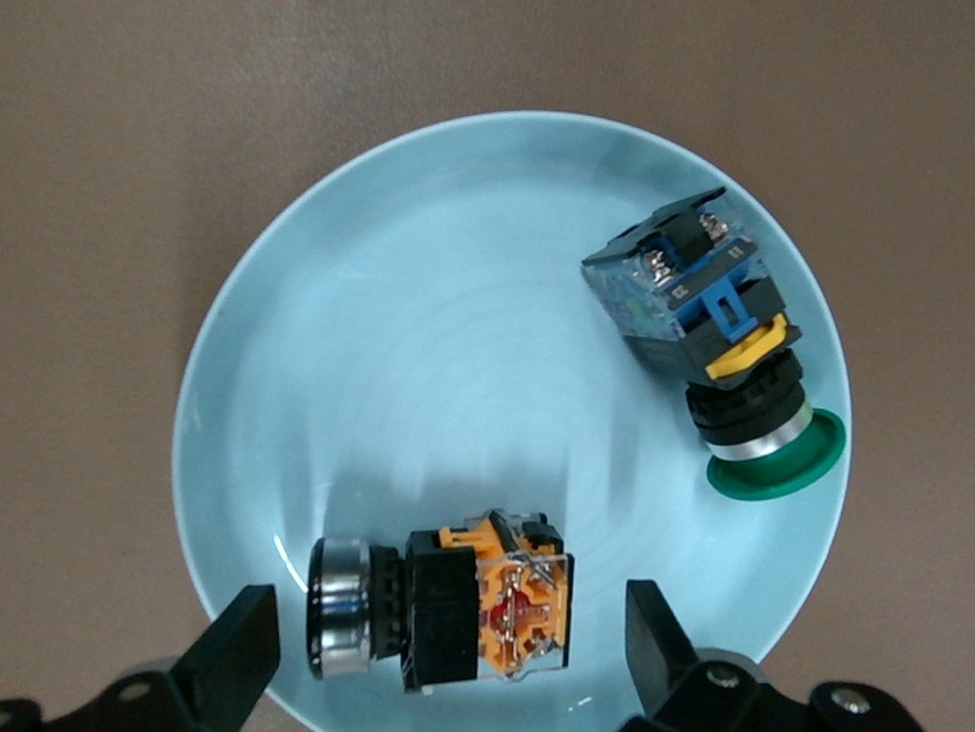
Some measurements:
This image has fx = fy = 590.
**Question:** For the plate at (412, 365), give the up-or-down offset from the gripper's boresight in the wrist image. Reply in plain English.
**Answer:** The vertical component of the plate's offset from the gripper axis, in the wrist image, is 6 centimetres up.

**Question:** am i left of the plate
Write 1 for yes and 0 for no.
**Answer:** 0

